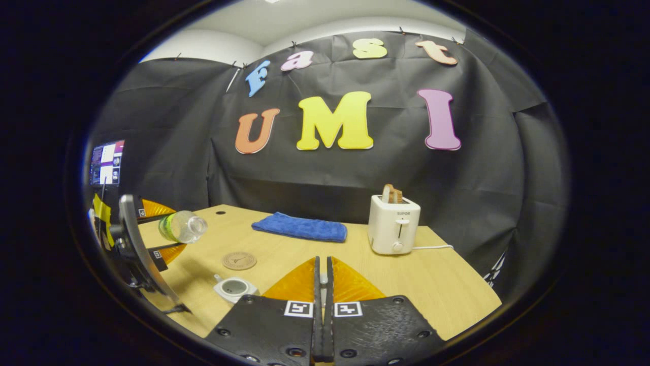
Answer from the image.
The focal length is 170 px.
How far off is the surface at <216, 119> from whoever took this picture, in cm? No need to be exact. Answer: 91 cm.
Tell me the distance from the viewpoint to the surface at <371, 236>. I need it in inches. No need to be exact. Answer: 19 in.
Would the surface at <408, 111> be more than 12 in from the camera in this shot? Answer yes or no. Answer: Yes.
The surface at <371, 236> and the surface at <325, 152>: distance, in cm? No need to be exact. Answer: 44 cm.
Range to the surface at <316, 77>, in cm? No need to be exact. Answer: 68 cm.
